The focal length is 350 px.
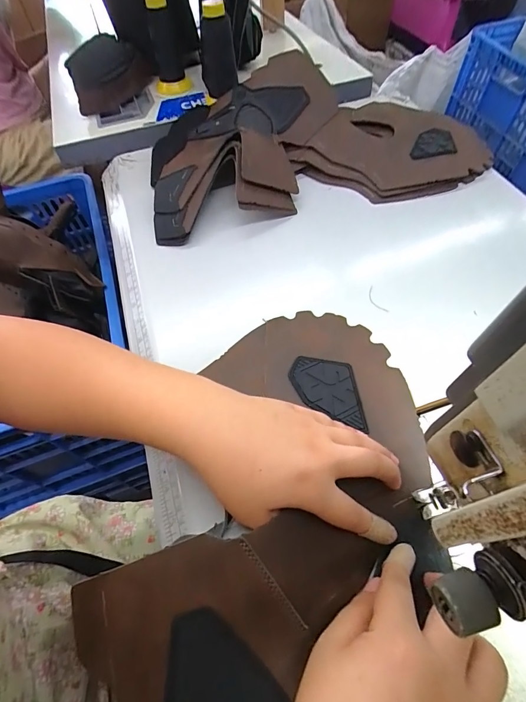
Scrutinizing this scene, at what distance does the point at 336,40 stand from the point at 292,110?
3.359 ft

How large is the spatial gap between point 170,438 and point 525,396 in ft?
0.606

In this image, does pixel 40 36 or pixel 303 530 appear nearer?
pixel 303 530

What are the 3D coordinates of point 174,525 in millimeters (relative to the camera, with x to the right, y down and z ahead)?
(-71, 140, 282)

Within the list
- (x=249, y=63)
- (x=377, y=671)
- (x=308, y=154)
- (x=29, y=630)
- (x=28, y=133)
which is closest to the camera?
(x=377, y=671)

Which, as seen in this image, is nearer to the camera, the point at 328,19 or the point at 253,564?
the point at 253,564

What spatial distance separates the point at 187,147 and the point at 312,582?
0.509 m

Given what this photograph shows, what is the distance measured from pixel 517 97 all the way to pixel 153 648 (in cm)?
125.8

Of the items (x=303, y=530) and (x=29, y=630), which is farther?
(x=29, y=630)

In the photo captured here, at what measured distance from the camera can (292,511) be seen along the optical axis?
0.248 meters

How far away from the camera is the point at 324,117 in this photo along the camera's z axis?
488 millimetres

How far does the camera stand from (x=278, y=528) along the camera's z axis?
241mm

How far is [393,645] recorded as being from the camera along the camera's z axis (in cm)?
17.7

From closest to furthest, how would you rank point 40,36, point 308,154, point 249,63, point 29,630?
1. point 29,630
2. point 308,154
3. point 249,63
4. point 40,36

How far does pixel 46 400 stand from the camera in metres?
0.250

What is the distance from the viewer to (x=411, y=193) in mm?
452

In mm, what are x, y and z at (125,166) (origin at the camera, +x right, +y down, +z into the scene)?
(-202, -272, 521)

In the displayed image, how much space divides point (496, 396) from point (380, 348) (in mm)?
228

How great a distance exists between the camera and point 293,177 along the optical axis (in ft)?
1.569

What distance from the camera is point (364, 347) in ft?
1.123

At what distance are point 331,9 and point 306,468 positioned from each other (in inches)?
58.61

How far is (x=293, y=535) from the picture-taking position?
0.243m

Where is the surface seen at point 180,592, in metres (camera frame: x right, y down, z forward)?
(-0.052, 0.154, 0.225)
